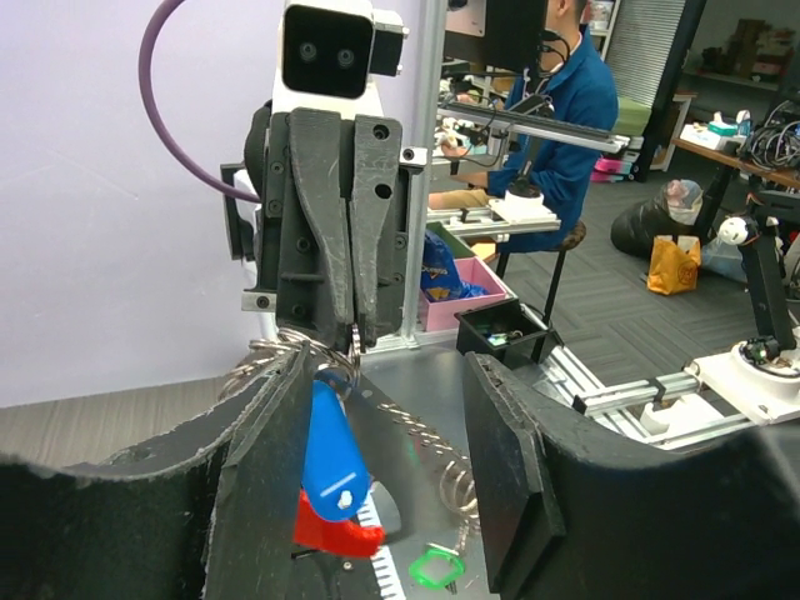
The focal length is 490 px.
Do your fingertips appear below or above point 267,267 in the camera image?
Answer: below
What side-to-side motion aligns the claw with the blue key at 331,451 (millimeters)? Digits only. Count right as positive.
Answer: -18
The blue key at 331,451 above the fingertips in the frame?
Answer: no
